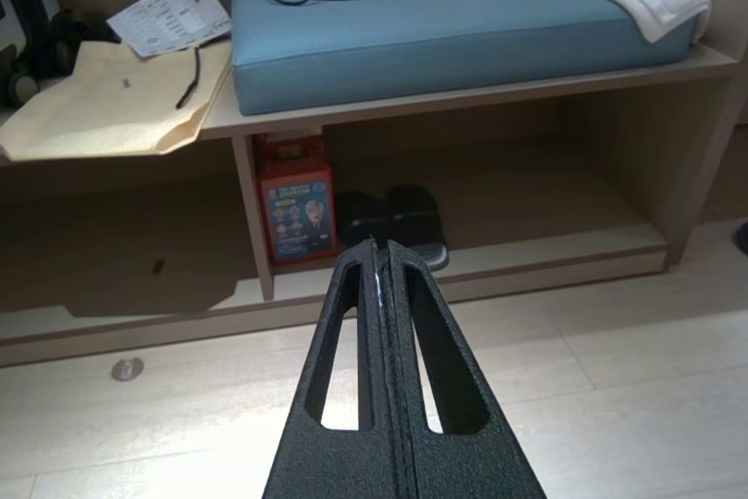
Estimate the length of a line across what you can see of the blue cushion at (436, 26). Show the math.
True span: about 58.0 cm
Endpoints: (234, 51), (617, 5)
Span in the image = sqrt((617 - 234)^2 + (51 - 5)^2) = 386 px
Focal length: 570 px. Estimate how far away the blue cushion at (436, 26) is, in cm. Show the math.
Depth = focal length * true span / span in the image = 570 * 58.0 / 386 = 85.6 cm
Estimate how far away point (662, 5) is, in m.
0.840
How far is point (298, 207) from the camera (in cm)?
107.2
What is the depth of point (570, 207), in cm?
122.3
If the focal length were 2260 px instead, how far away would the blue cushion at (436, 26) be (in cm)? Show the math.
Depth = focal length * true span / span in the image = 2260 * 58.0 / 386 = 339.6 cm
